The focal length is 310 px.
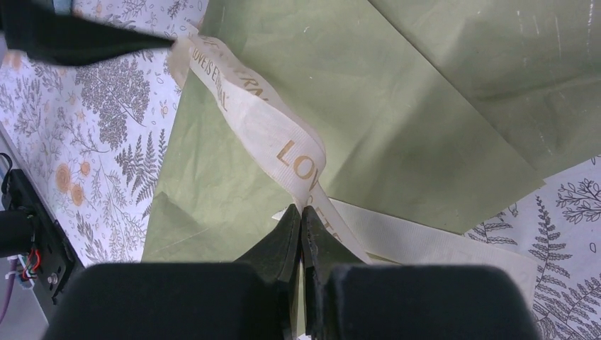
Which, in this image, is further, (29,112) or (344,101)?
(29,112)

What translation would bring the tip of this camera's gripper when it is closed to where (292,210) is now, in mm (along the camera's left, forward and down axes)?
(4, -16, -2)

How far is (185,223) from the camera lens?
0.24 metres

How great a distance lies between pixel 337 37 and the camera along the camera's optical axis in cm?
16.2

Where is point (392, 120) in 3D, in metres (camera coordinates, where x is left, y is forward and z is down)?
(-0.046, 0.158, -0.028)

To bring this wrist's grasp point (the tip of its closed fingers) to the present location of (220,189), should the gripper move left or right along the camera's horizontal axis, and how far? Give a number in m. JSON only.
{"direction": "left", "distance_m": 0.060}

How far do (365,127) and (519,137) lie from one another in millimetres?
74

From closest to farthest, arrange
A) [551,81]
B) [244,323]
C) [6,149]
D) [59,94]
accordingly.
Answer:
[244,323] < [551,81] < [59,94] < [6,149]

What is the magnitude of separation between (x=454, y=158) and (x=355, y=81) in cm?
6.4

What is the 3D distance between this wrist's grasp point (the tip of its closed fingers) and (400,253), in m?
0.06

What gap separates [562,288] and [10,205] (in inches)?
25.33

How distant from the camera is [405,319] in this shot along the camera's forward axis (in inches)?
1.19

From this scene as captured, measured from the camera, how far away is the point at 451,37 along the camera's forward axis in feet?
0.46

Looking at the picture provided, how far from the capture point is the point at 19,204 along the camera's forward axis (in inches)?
17.43

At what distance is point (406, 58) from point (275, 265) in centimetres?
12.1

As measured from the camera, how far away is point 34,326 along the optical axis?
0.45 m

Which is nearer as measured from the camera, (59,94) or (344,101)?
(344,101)

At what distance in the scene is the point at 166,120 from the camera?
309mm

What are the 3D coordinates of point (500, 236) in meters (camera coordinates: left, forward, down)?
(-0.115, 0.178, 0.037)

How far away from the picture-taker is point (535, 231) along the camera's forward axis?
0.17 meters

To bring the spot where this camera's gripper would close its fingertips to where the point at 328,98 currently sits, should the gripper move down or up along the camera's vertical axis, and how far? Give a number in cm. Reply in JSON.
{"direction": "up", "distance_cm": 6.1}

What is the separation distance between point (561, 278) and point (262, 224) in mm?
174

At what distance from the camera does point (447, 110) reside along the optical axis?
14.5 cm

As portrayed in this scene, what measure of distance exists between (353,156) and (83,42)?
15.8cm

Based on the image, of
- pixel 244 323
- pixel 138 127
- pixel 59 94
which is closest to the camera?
pixel 244 323

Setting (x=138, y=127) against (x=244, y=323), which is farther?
(x=138, y=127)

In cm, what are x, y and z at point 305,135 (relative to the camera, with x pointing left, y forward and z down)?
(-0.1, 13.2, -1.6)
